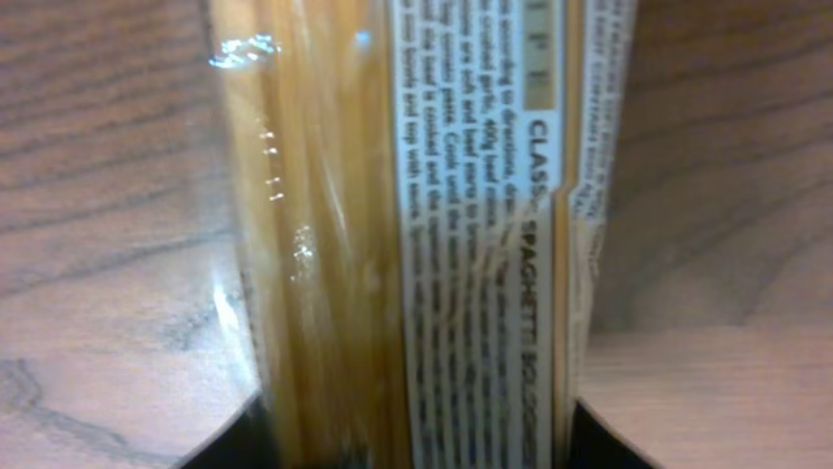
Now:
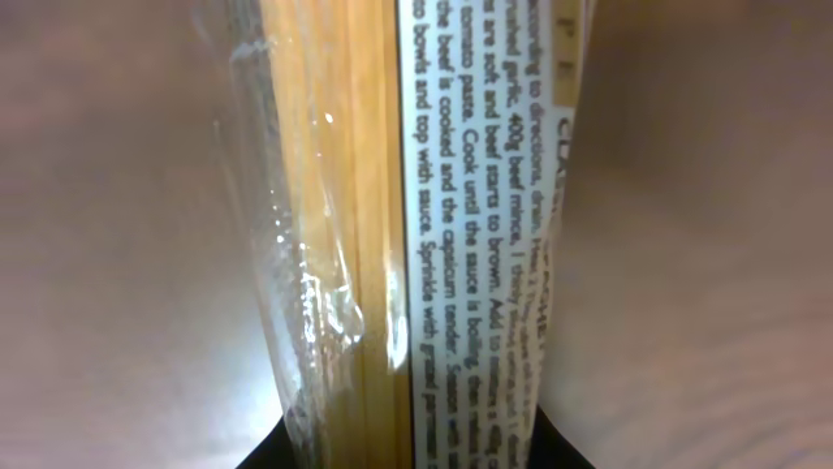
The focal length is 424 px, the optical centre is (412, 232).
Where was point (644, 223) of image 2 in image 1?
out of view
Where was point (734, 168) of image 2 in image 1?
out of view
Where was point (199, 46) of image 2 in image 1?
out of view
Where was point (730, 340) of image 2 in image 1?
out of view
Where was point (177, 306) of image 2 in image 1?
out of view
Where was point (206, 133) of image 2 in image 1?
out of view
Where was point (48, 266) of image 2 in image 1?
out of view
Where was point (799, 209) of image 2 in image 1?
out of view
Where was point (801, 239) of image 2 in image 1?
out of view
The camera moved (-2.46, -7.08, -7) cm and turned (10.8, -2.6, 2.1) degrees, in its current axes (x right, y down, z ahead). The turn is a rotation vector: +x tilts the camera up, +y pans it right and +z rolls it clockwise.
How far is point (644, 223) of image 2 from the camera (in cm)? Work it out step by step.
Match in image 1: out of view, so can't triangulate
Estimated depth: about 15.7 cm
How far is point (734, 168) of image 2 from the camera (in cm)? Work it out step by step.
Match in image 1: out of view, so can't triangulate
Estimated depth: about 15.3 cm
